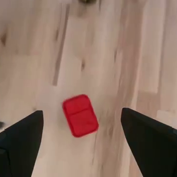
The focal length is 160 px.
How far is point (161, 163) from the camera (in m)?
0.066
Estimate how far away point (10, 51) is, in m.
0.357
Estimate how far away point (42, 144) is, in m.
0.337
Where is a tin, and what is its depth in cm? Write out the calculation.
Position in the image: (80, 120)
Opposite edges: (73, 97), (87, 134)
Size in the image = √((87 - 73)² + (134 - 97)²) = 40 px
Real size ≈ 6.5 cm
Depth = focal length · real size / size in the image = 160 · 6.5 / 40 = 26.0 cm
